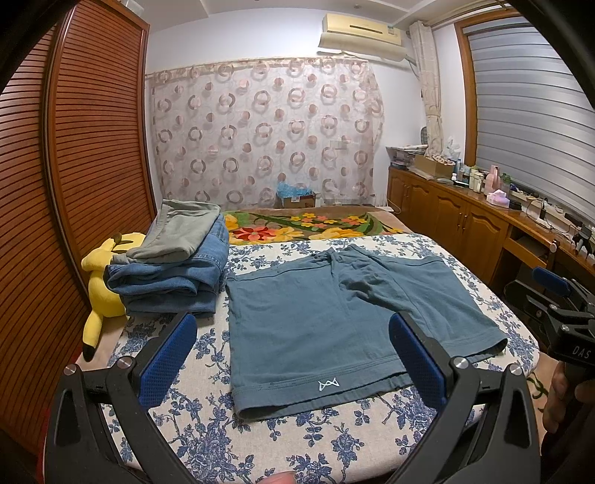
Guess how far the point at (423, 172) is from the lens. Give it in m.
About 1.677 m.
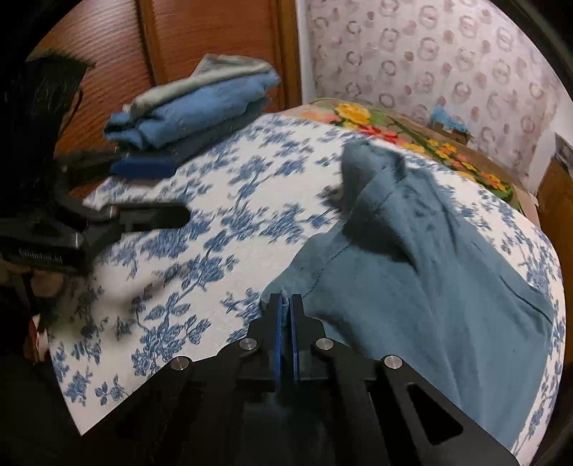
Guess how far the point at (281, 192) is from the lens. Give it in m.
About 0.170 m.
